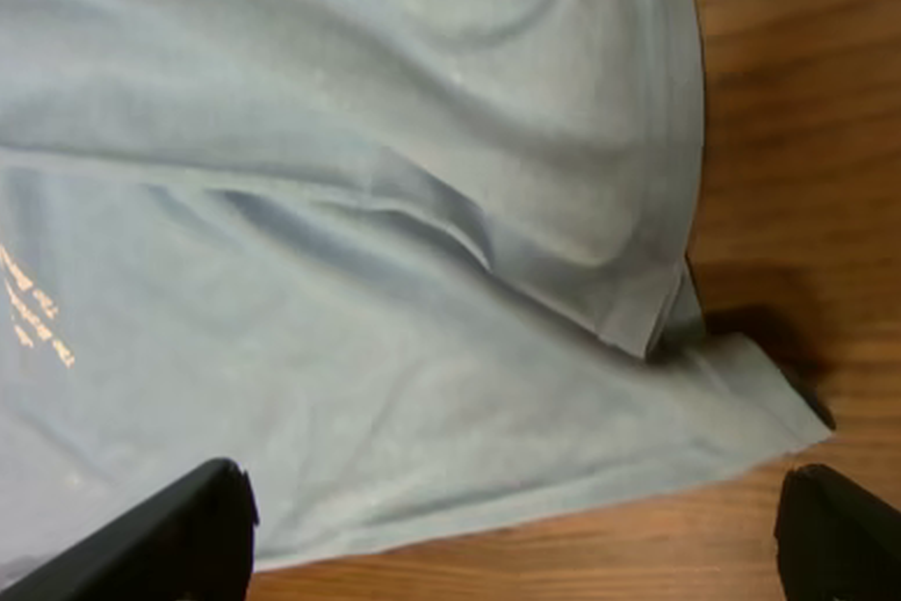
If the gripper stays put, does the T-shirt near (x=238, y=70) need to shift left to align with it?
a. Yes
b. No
b
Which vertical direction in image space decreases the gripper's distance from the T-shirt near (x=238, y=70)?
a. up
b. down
a
